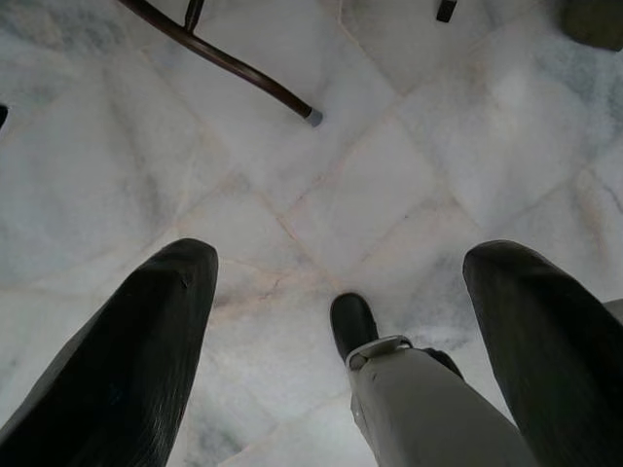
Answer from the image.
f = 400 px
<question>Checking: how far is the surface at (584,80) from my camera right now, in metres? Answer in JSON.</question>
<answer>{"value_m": 0.64}</answer>
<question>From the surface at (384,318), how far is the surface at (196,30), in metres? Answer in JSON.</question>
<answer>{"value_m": 0.56}</answer>
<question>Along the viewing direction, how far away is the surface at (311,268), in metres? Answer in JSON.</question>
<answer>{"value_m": 0.64}</answer>
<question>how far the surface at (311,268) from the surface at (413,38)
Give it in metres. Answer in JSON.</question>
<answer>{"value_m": 0.41}</answer>
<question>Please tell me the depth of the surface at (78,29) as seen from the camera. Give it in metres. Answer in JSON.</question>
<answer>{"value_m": 0.65}</answer>
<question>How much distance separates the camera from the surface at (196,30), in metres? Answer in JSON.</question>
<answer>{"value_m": 0.63}</answer>
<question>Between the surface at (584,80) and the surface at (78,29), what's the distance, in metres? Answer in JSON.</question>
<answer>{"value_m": 0.84}</answer>
